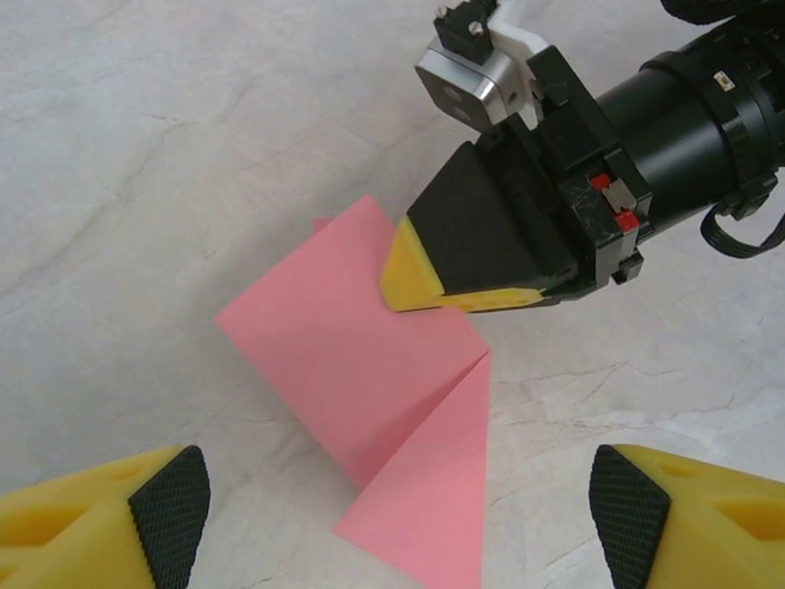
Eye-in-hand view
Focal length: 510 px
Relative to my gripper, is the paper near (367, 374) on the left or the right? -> left
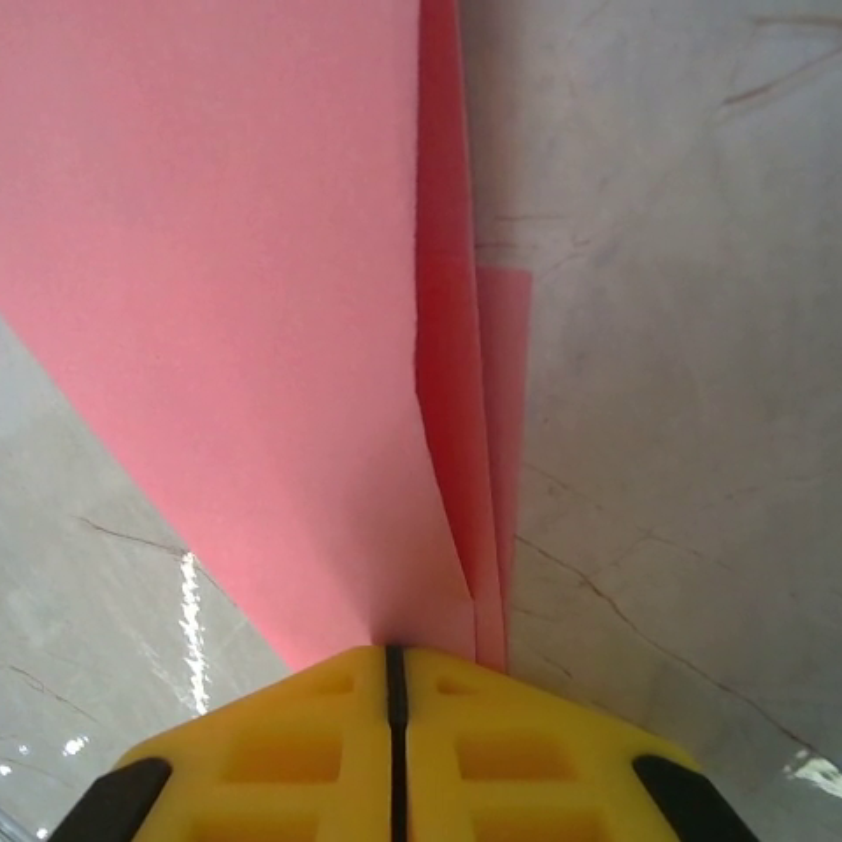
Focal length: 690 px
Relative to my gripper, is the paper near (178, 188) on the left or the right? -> left
